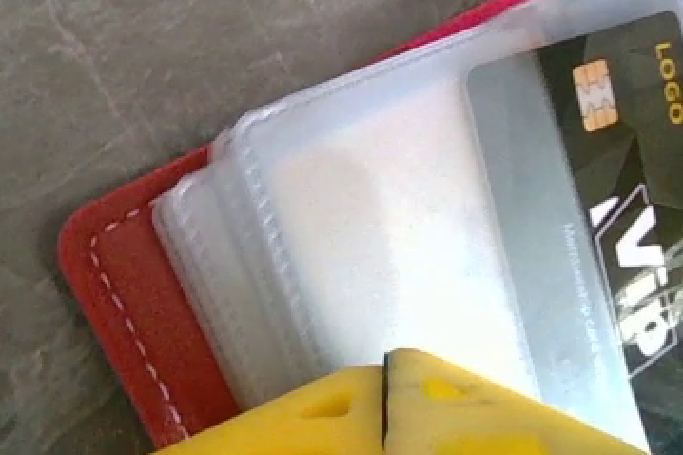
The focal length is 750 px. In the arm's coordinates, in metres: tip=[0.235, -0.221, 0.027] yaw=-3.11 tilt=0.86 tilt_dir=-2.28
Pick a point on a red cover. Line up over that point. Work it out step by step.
Red cover: pixel (117, 267)
Spot straight below the gripper: (329, 375)
Error right in the image ≈ -0.031 m
Error up in the image ≈ 0.017 m
Image right, in the arm's axes = (cos(yaw), sin(yaw)) = (cos(-3.11), sin(-3.11)) = (-1.000, -0.032)
Image up, in the arm's axes = (-sin(yaw), cos(yaw)) = (0.032, -1.000)
Move = error right × image right + error up × image up = -0.031 × (-1.000, -0.032) + 0.017 × (0.032, -1.000) = (0.032, -0.016) m
Target = tip + move = (0.235, -0.221) + (0.032, -0.016) = (0.267, -0.237) m
Length of the move = √(0.032² + (-0.016)²) = 0.036 m
Already lined up (within 0.02 m)? 0.036 ≥ 0.02, so no
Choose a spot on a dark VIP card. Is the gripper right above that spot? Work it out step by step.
Dark VIP card: pixel (585, 120)
Spot straight below the gripper: (329, 375)
Error right in the image ≈ 0.040 m
Error up in the image ≈ 0.038 m
Image right, in the arm's axes = (cos(yaw), sin(yaw)) = (cos(-3.11), sin(-3.11)) = (-1.000, -0.032)
Image up, in the arm's axes = (-sin(yaw), cos(yaw)) = (0.032, -1.000)
Move = error right × image right + error up × image up = 0.040 × (-1.000, -0.032) + 0.038 × (0.032, -1.000) = (-0.039, -0.039) m
Target = tip + move = (0.235, -0.221) + (-0.039, -0.039) = (0.196, -0.260) m
Length of the move = √((-0.039)² + (-0.039)²) = 0.055 m
Lined up (within 0.02 m)? 0.055 ≥ 0.02, so no
